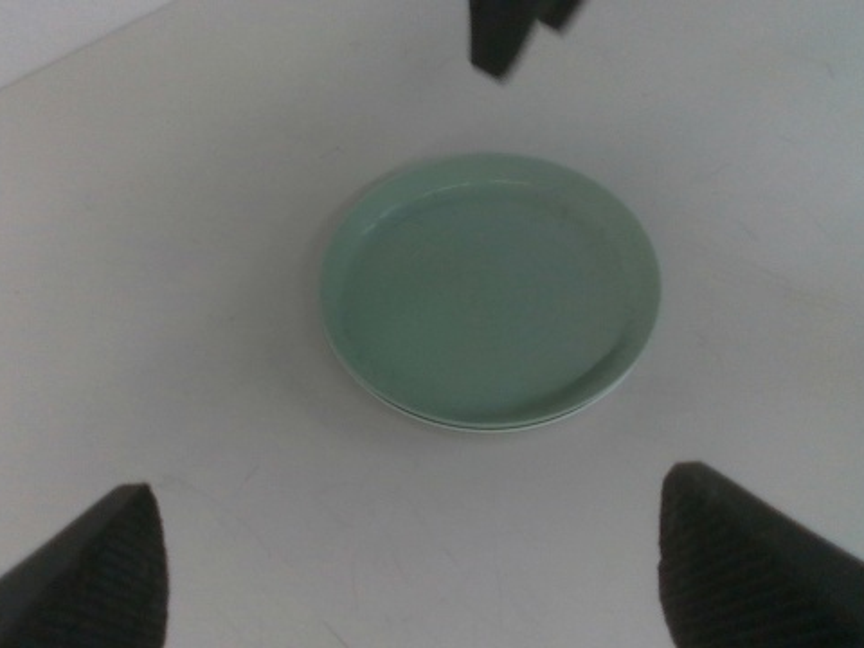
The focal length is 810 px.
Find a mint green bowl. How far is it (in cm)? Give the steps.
Position in the image: (492, 267)
Opposite edges: (321, 293), (659, 293)
Apparent span = 659 - 321 = 338 px
Actual span ~ 18.9 cm
Distance = focal length * actual span / apparent span = 810 * 18.9 / 338 = 45.3 cm
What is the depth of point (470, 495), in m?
0.41
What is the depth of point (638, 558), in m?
0.39
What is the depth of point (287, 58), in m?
0.63
